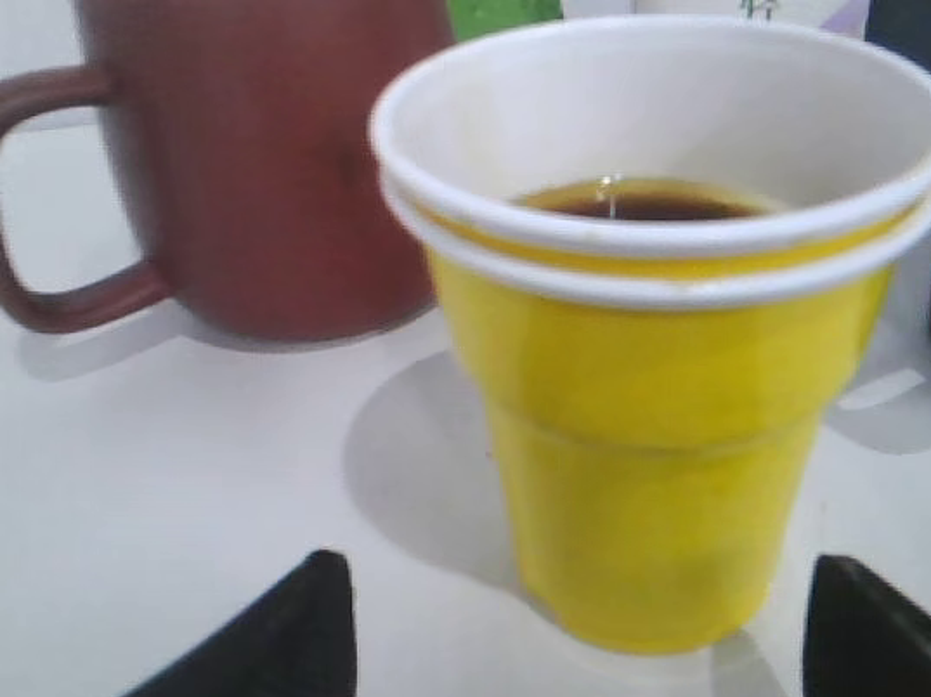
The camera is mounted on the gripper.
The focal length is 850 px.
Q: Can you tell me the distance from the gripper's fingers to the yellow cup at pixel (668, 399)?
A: 4.4 centimetres
